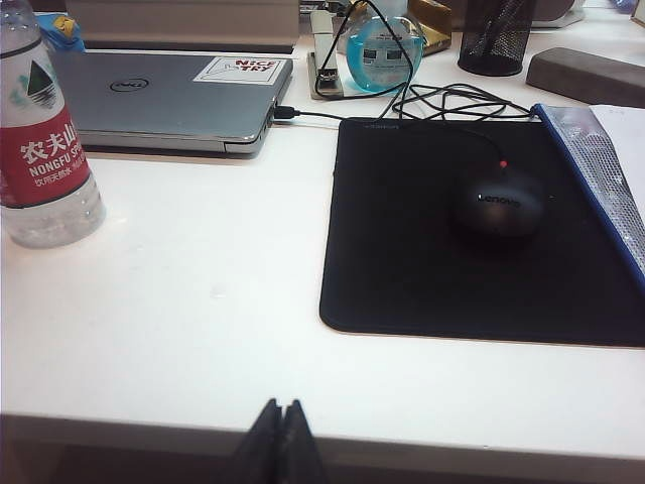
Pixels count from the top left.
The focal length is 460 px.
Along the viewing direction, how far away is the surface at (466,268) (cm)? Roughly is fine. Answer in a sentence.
The surface at (466,268) sits 29 cm from the camera.
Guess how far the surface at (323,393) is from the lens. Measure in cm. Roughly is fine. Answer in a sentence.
From the lens, the surface at (323,393) is about 23 cm away.
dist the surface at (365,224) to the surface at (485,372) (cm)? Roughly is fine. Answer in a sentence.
In the real scene, the surface at (365,224) and the surface at (485,372) are separated by 13 cm, point to point.
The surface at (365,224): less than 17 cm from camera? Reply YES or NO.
NO
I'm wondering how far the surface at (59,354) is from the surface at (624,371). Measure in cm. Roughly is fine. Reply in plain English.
Straight-line distance, the surface at (624,371) to the surface at (59,354): 29 cm.
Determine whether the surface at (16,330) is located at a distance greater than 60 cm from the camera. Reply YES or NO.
NO
